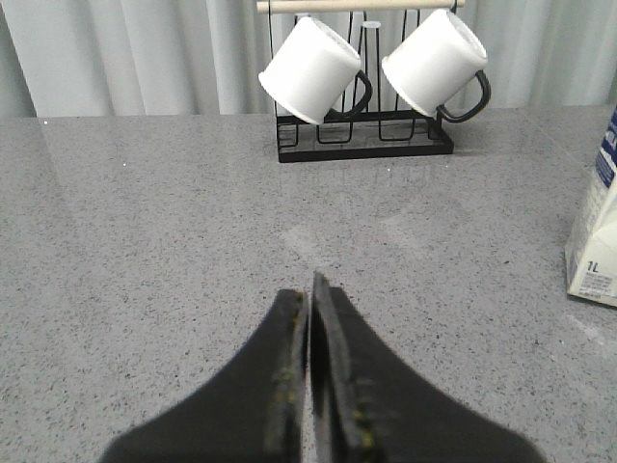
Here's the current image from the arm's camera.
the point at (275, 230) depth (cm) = 47.1
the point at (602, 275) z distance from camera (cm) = 35.6
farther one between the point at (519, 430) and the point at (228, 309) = point at (228, 309)
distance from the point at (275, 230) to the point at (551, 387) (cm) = 26.8
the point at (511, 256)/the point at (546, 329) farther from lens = point at (511, 256)
